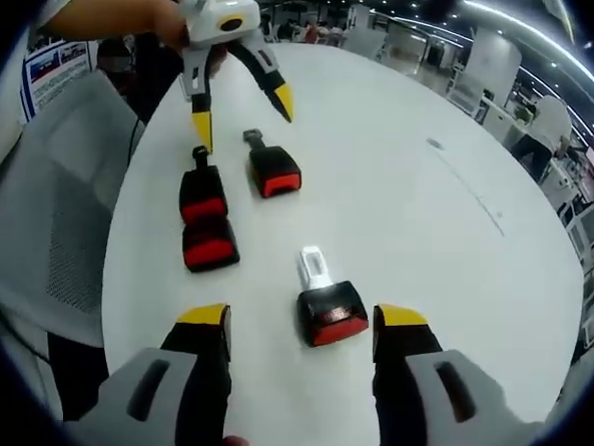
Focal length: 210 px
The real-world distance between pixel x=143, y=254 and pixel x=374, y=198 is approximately 30 cm.
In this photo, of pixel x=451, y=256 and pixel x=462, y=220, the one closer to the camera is pixel x=451, y=256.
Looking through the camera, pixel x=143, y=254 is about 19 cm away.
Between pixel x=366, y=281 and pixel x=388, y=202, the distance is 13 cm.
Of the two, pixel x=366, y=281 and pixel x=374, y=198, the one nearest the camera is pixel x=366, y=281.
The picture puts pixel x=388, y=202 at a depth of 28 cm.
